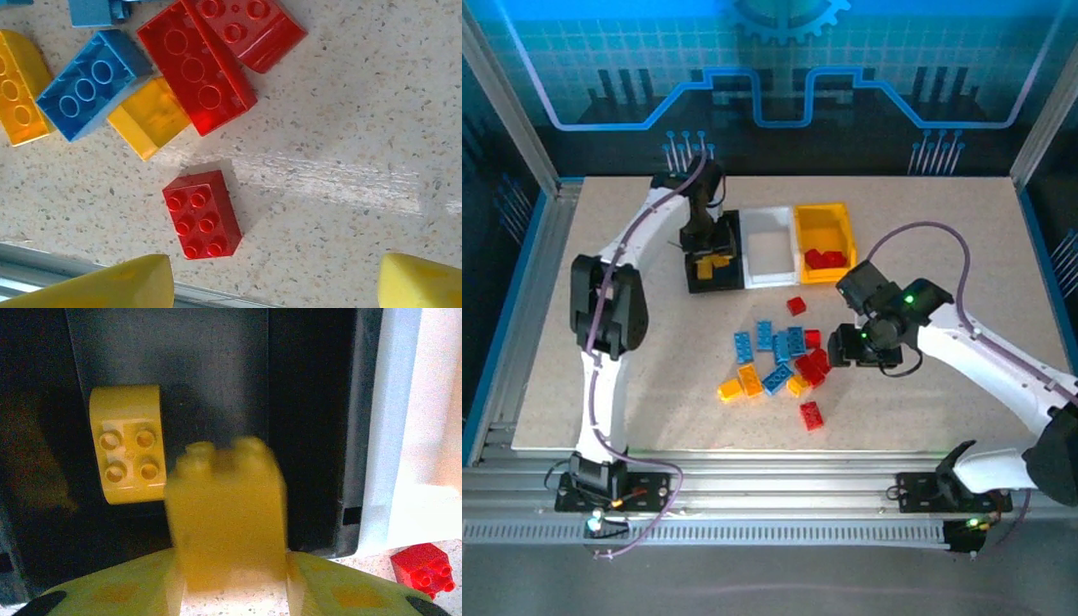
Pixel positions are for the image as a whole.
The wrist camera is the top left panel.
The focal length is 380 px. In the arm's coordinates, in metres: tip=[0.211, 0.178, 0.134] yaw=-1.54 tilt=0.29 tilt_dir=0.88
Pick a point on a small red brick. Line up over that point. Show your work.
Small red brick: at (201, 213)
Where the gripper would land: (323, 134)
Gap right in the image ≈ -0.067 m
Gap up in the image ≈ -0.046 m
Image right, in the arm's axes = (cos(yaw), sin(yaw)) = (cos(-1.54), sin(-1.54)) = (0.031, -1.000)
Image up, in the arm's axes = (-sin(yaw), cos(yaw)) = (1.000, 0.031)
Move = gap right · image right + gap up · image up = -0.067 · (0.031, -1.000) + (-0.046) · (1.000, 0.031) = (-0.048, 0.066) m
Target = tip + move = (0.211, 0.178) + (-0.048, 0.066) = (0.163, 0.244) m
Length of the move = √((-0.048)² + 0.066²) = 0.082 m
Already lined up (within 0.02 m)? 0.082 ≥ 0.02, so no
